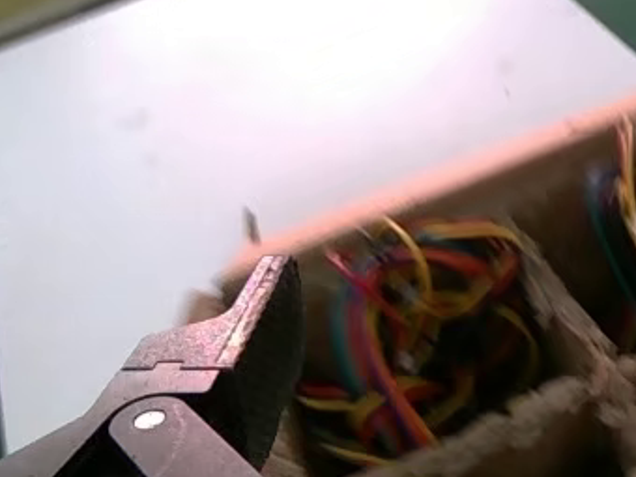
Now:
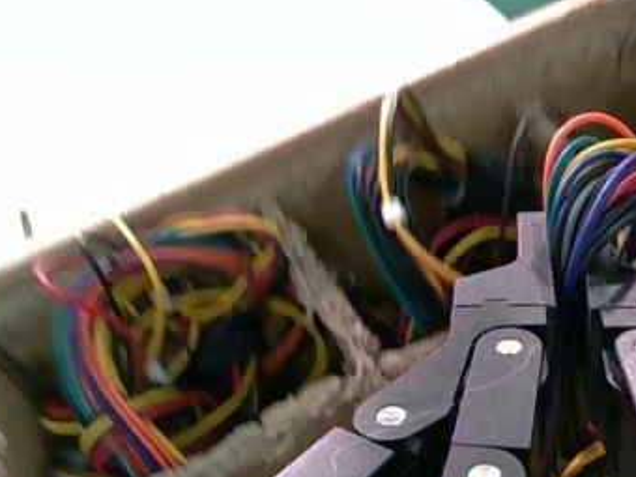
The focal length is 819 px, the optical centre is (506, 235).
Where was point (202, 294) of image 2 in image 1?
[441, 294]
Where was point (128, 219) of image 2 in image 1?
[393, 219]
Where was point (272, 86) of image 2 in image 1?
[432, 121]
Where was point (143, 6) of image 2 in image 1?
[313, 43]
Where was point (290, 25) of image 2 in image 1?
[450, 65]
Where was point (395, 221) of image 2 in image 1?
out of view
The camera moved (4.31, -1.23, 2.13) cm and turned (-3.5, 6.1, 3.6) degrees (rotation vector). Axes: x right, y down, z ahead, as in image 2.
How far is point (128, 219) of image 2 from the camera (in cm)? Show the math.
Same point in image 1: (393, 219)
Lens distortion: small
Without the rotation = (393, 219) rotated by (3.5, -6.1, -3.6) degrees = (300, 178)
Disparity in x = 300 - 128 = 172 px
Pixels from centre = 300 - 506 = -206 px
Depth = (focal length × move right - pixels from centre × move ahead) / disparity = (819 × 4.31 - (-206) × 2.13) / 172 = (3529.89 - (-438.78)) / 172 = 3968.67 / 172 = 23.1 cm
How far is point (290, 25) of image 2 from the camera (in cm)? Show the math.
Same point in image 1: (450, 65)
Lens distortion: small
Without the rotation = (450, 65) rotated by (3.5, -6.1, -3.6) degrees = (347, 16)
Disparity in x = 347 - 290 = 57 px
Pixels from centre = 347 - 506 = -159 px
Depth = (focal length × move right - pixels from centre × move ahead) / disparity = (819 × 4.31 - (-159) × 2.13) / 57 = (3529.89 - (-338.67)) / 57 = 3868.56 / 57 = 67.9 cm
